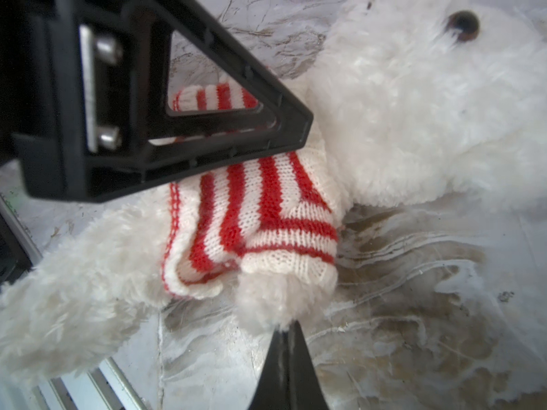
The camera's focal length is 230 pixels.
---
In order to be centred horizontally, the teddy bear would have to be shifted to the left.
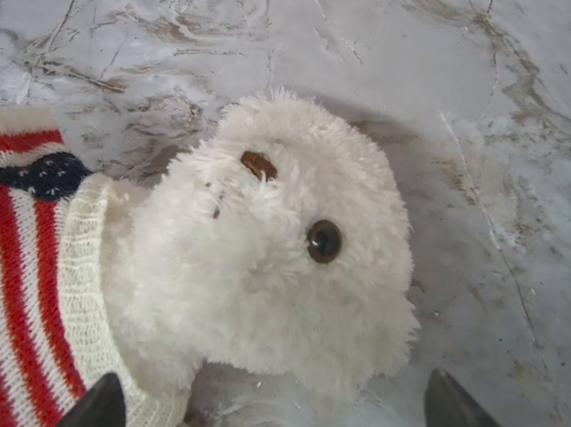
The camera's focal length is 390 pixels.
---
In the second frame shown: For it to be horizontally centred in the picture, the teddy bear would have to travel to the right.
